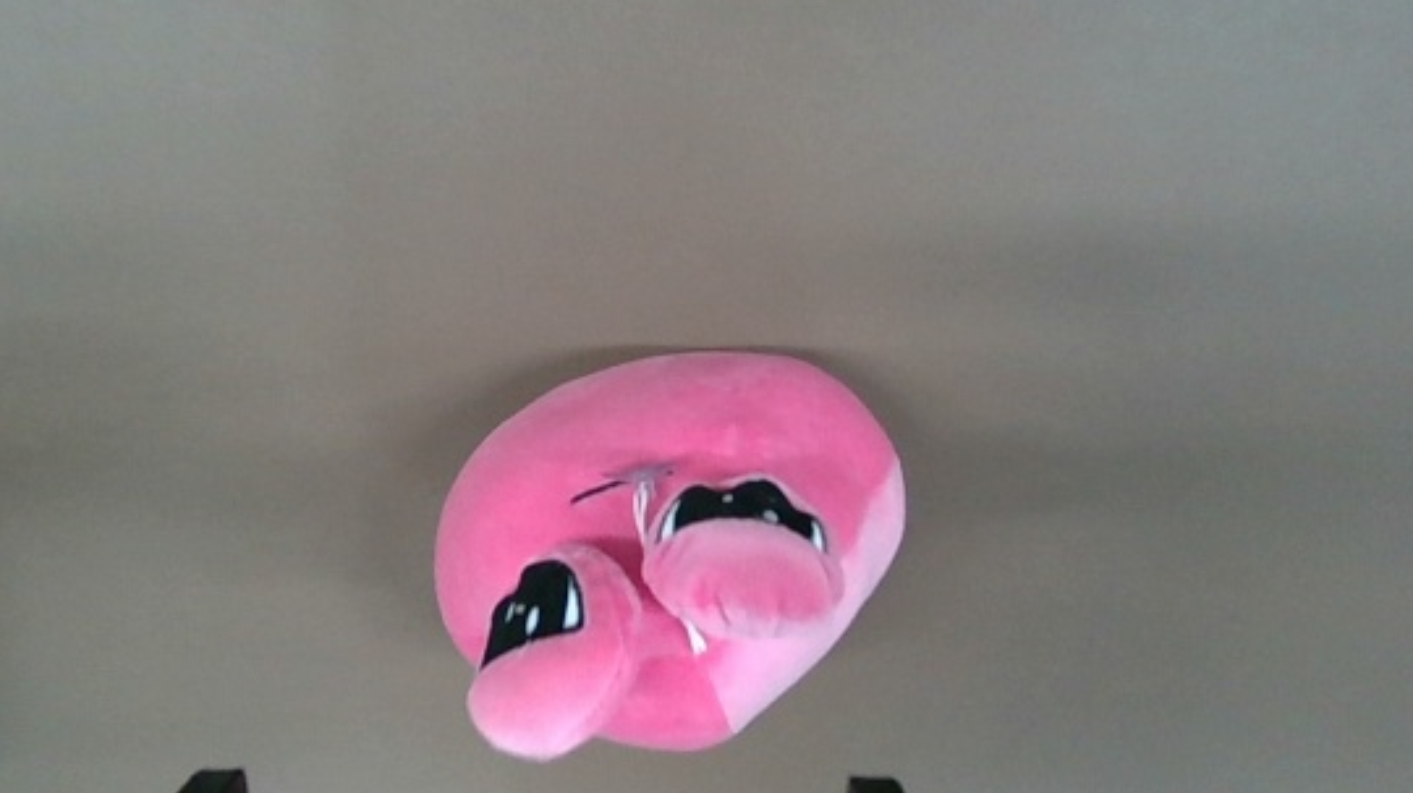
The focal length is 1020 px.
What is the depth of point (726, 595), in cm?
27.2
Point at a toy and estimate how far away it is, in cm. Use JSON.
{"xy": [663, 540], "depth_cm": 28.6}
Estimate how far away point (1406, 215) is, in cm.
42.1
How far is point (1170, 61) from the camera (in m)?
0.40
